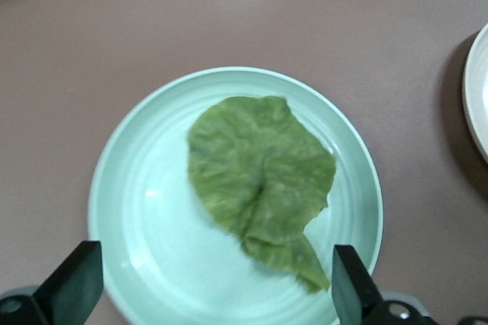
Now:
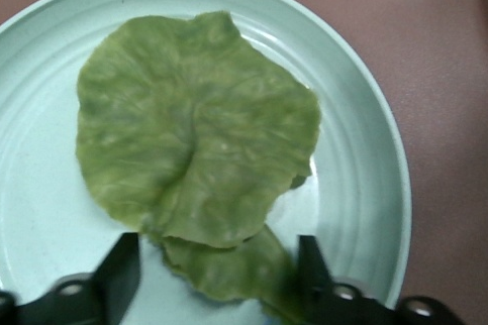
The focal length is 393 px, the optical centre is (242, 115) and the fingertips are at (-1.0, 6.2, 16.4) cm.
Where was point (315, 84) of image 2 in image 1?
[334, 149]
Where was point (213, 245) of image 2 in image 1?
[273, 243]
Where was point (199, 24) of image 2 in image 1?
[267, 104]
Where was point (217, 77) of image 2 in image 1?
[279, 143]
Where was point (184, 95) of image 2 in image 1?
[257, 151]
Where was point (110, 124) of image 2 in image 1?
[209, 163]
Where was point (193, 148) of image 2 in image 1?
[262, 185]
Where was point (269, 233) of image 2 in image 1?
[304, 238]
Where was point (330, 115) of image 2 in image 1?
[340, 168]
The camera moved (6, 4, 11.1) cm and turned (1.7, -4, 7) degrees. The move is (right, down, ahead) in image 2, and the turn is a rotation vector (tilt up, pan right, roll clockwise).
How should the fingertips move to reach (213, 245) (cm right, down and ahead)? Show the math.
In image 1: (273, 243)
Lens distortion: small
Corrected for the turn = (273, 243) rotated by (-1.7, 4, -7) degrees = (318, 251)
Shift in x = 318 − 213 = 105 px
Pixels from centre = 318 − 242 = 76 px
Depth = (focal length × move right − pixels from centre × move ahead) ÷ shift = (393 × 6 − 76 × 11.1) ÷ 105 = (2358 − 843.6) ÷ 105 = 1514.4 ÷ 105 = 14.4 cm
Right of the camera = (x − centre x) × depth ÷ focal length = (213 − 242) × 14.4 ÷ 393 = -1.1 cm
Down from the camera = (y − centre y) × depth ÷ focal length = (245 − 115) × 14.4 ÷ 393 = 4.8 cm
From the fingertips = (right, down, depth) − fingertips = (-1.1, 4.8, 14.4) − (-1.0, 6.2, 16.4) = (-0.1, -1.4, -2.0) cm
Is that point where the fingertips would close? maybe
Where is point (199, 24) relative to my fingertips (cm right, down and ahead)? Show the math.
In image 1: (267, 104)
Lens distortion: small
Corrected for the turn = (267, 104) rotated by (-1.7, 4, -7) degrees = (294, 111)
Shift in x = 294 − 199 = 95 px
Pixels from centre = 294 − 242 = 52 px
Depth = (focal length × move right − pixels from centre × move ahead) ÷ shift = (393 × 6 − 52 × 11.1) ÷ 95 = (2358 − 577.2) ÷ 95 = 1780.8 ÷ 95 = 18.7 cm
Right of the camera = (x − centre x) × depth ÷ focal length = (199 − 242) × 18.7 ÷ 393 = -2.0 cm
Down from the camera = (y − centre y) × depth ÷ focal length = (24 − 115) × 18.7 ÷ 393 = -4.3 cm
From the fingertips = (right, down, depth) − fingertips = (-2.0, -4.3, 18.7) − (-1.0, 6.2, 16.4) = (-1.0, -10.5, 2.3) cm
Is that point where the fingertips would close? no
